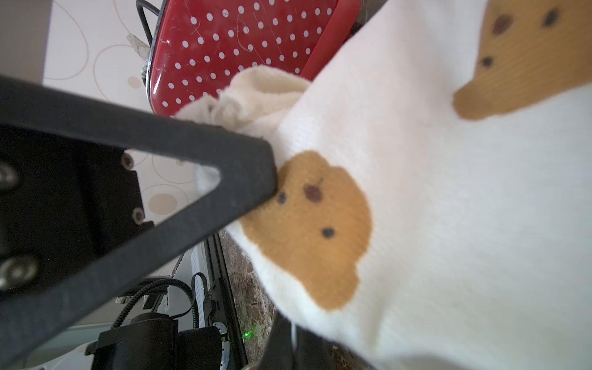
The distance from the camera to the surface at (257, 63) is 25.0cm.
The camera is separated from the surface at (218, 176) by 5.9cm.
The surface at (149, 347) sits 23.8cm from the camera.
